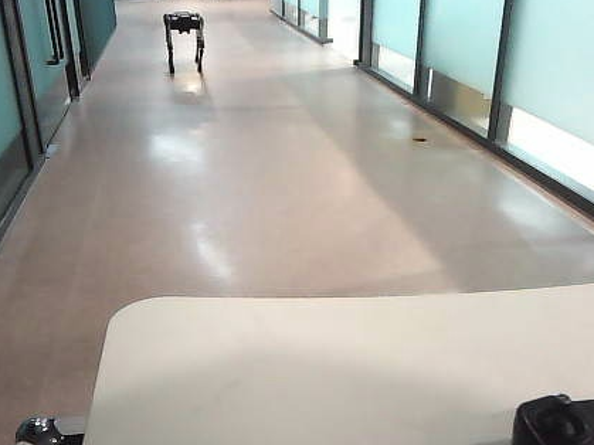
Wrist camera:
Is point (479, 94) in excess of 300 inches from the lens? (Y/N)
N
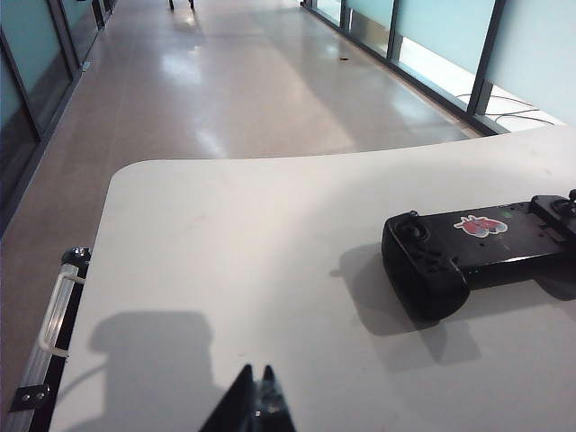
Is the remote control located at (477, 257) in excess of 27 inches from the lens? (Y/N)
N
